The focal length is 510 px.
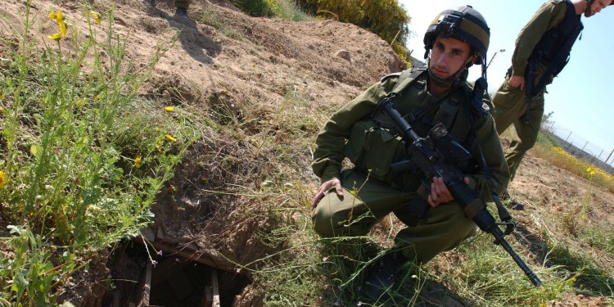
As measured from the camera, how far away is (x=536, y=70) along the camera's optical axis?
12.8 feet

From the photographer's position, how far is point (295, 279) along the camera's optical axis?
2705 mm

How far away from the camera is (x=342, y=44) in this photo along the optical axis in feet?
28.9

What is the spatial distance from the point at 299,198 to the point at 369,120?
75 centimetres

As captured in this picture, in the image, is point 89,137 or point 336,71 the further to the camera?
point 336,71

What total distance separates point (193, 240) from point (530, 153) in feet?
21.9

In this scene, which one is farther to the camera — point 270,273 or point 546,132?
point 546,132

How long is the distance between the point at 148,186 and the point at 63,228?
0.75 meters

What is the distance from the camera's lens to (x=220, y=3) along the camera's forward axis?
26.5 ft

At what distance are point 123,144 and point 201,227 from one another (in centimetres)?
71

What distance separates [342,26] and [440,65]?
296 inches

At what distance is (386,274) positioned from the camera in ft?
8.72

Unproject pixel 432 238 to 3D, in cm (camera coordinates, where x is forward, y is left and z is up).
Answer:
(258, -64, -43)

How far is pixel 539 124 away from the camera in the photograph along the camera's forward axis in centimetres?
414

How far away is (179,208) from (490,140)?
1.88m

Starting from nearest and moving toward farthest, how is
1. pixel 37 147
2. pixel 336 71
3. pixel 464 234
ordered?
1. pixel 37 147
2. pixel 464 234
3. pixel 336 71

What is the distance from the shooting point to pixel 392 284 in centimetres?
257

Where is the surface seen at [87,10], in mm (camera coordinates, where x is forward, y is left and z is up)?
(1984, 862, 562)

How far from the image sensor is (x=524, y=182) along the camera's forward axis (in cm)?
550

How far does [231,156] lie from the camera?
138 inches

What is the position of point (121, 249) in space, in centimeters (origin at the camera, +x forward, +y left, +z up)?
(306, 112, -58)

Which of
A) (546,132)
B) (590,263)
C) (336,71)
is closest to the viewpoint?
(590,263)

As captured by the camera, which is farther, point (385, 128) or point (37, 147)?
point (385, 128)
